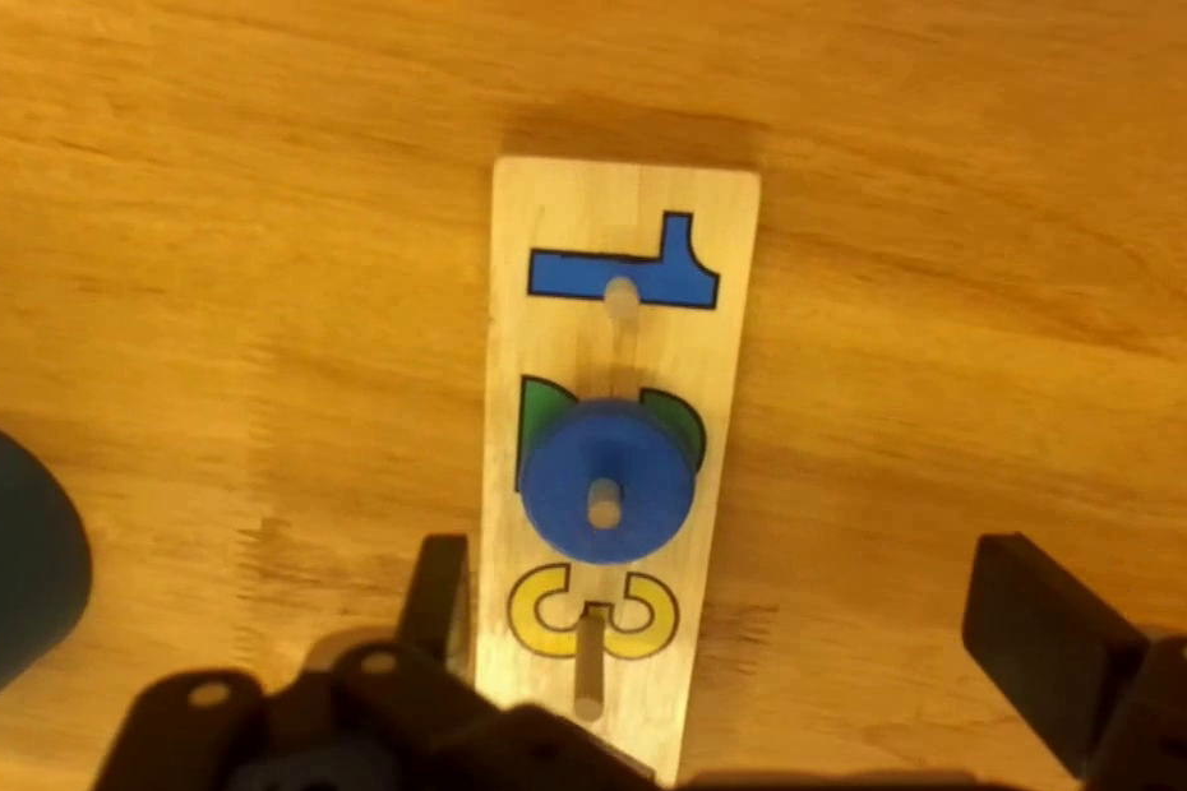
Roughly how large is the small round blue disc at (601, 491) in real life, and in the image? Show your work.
Real span ≈ 3.7 cm
Edge pixels: (552, 547), (662, 422)
Span in pixels = √((662 − 552)² + (547 − 422)²) = 167 px
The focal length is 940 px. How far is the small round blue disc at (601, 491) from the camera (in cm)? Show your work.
Depth = focal length × real span / span in pixels = 940 × 3.7 / 167 = 20.8 cm
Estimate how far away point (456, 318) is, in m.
0.213
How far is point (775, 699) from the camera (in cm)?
24.8
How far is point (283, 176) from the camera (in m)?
0.202
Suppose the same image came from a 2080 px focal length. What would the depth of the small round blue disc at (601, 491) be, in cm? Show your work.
Depth = focal length × real span / span in pixels = 2080 × 3.7 / 167 = 46.1 cm
